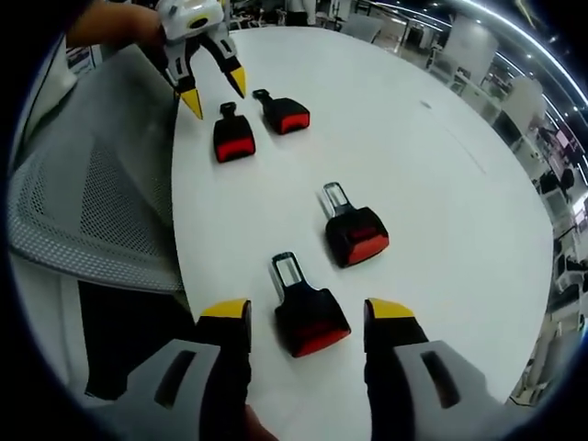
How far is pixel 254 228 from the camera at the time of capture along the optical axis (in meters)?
0.192

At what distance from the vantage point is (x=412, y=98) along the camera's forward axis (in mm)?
420

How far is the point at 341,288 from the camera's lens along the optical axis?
0.562ft

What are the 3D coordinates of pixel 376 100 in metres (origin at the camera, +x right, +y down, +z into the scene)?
(0.182, -0.286, 0.373)

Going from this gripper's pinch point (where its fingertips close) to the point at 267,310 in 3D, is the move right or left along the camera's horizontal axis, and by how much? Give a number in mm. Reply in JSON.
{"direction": "left", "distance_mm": 32}

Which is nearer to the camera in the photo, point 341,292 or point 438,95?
point 341,292

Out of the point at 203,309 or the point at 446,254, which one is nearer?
the point at 203,309

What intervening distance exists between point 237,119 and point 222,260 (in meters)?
0.184

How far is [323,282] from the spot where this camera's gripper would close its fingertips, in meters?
0.051

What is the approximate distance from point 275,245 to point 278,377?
0.125 metres

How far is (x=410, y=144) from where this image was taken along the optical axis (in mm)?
308

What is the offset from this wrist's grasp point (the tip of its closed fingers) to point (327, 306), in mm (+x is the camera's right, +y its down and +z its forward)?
(17, 4, 14)

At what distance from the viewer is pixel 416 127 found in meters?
0.348

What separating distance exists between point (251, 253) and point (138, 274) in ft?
0.368

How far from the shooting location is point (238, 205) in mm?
203

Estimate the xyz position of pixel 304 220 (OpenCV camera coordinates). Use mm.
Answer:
(5, 0, 202)

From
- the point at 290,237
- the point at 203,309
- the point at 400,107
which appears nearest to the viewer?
the point at 203,309

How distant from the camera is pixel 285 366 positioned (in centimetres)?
13.2

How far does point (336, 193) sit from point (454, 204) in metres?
0.218

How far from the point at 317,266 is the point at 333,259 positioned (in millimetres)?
18

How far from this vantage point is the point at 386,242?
17.7 centimetres

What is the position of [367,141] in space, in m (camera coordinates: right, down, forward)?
(0.111, -0.132, 0.288)

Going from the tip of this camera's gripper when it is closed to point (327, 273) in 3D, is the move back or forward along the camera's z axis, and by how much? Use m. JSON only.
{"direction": "forward", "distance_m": 0.052}

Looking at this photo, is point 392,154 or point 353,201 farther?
point 392,154

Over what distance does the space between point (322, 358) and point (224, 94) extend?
1.553 feet

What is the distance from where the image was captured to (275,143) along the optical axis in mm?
258

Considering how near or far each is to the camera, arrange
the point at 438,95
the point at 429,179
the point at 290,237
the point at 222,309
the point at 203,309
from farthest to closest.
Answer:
the point at 438,95, the point at 429,179, the point at 290,237, the point at 203,309, the point at 222,309
